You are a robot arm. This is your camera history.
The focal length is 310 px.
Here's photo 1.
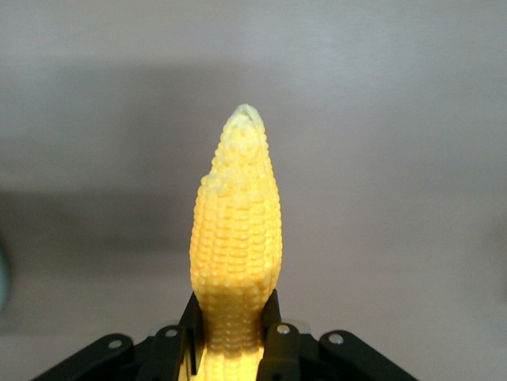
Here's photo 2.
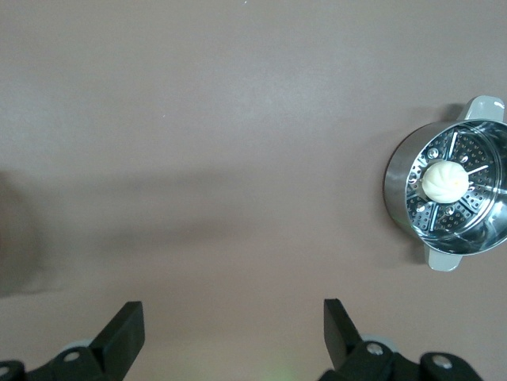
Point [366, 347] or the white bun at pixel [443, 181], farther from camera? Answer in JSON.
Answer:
{"estimate": "white bun at pixel [443, 181]"}
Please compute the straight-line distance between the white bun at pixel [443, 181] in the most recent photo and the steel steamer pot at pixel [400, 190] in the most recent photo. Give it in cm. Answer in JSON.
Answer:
{"estimate_cm": 9.1}
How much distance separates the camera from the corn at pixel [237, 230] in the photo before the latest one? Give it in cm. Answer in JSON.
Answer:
{"estimate_cm": 13.0}
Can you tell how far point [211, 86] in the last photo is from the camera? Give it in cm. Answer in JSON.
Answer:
{"estimate_cm": 53.4}
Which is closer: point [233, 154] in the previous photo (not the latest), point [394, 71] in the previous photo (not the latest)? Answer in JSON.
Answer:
{"estimate": "point [233, 154] in the previous photo (not the latest)"}
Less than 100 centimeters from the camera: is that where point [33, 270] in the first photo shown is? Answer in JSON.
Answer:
{"estimate": true}
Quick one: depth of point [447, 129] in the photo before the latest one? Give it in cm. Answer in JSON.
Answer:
{"estimate_cm": 34.9}
